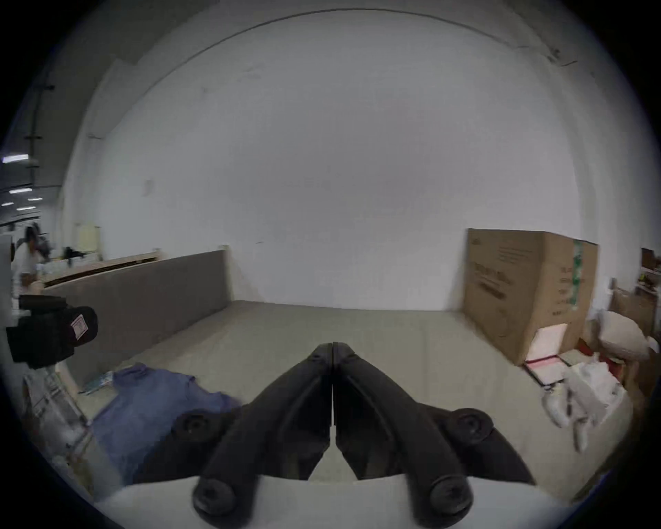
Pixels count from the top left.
what is distance of the spot at pixel 201,318 to the camera
(A) 4.5 inches
(B) 9.0 inches
(C) 36.3 inches
(D) 18.1 inches
(C)
Work out which of the spot at pixel 184,226 and the spot at pixel 444,208 is closer to the camera.
(A) the spot at pixel 444,208
(B) the spot at pixel 184,226
(A)
The spot at pixel 201,318 and the spot at pixel 395,317: distance?
(A) 19.8 inches
(B) 42.4 inches
(B)
Range to the spot at pixel 325,168?
(A) 90.5 inches
(B) 27.2 inches
(C) 40.6 inches
(D) 60.6 inches
(C)
What's the z-distance of the spot at pixel 377,243 from the camera?
(A) 41.7 inches
(B) 65.0 inches
(C) 101.4 inches
(A)
Can you tell how far the spot at pixel 395,317 is from the camera?
(A) 39.0 inches
(B) 54.8 inches
(A)
